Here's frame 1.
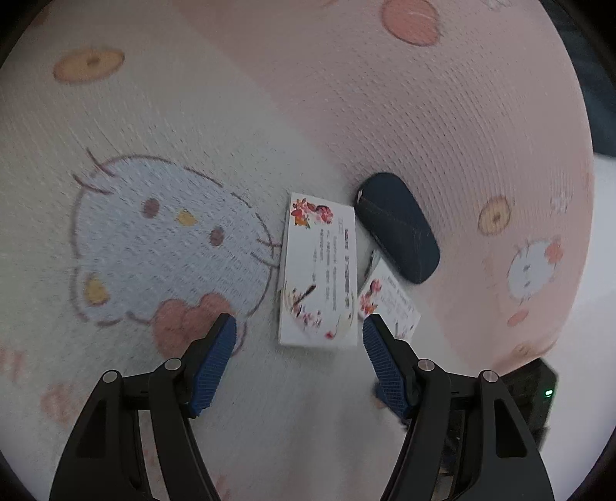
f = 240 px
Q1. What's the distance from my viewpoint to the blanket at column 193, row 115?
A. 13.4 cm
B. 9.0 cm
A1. A.

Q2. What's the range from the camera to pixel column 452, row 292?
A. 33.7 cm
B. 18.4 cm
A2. A.

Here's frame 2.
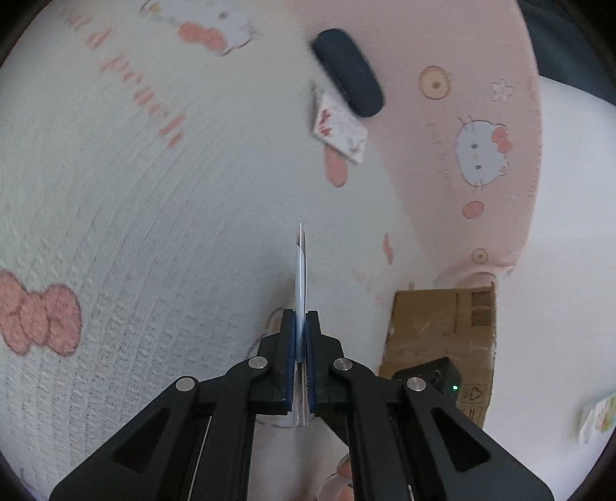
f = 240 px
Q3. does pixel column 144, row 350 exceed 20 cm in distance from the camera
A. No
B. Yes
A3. A.

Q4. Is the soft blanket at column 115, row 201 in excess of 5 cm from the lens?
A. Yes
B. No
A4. A.

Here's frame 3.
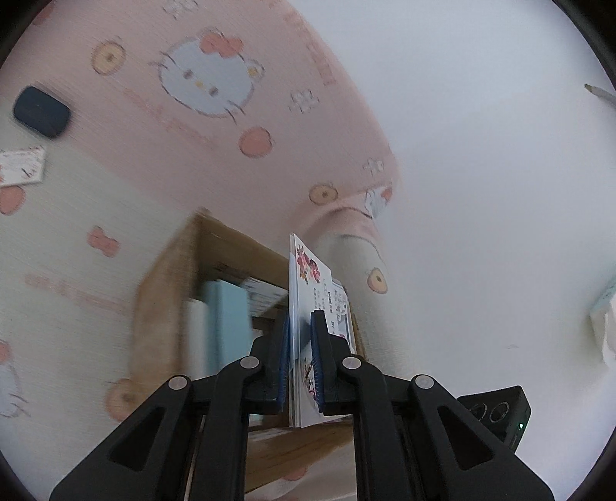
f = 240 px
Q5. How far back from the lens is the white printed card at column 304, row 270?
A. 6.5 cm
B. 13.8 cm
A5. B.

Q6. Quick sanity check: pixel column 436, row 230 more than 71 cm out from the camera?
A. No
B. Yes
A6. A.

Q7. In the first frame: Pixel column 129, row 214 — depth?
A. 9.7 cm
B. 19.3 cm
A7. A.

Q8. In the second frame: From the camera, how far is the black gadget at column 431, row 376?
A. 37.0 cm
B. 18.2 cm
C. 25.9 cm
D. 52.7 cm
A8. B.

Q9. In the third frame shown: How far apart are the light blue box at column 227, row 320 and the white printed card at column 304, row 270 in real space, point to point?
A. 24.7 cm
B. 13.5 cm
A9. B.

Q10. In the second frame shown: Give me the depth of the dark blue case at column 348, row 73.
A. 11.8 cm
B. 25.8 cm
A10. B.

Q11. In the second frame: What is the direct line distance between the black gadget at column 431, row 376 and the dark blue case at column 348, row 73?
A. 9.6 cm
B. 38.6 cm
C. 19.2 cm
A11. B.

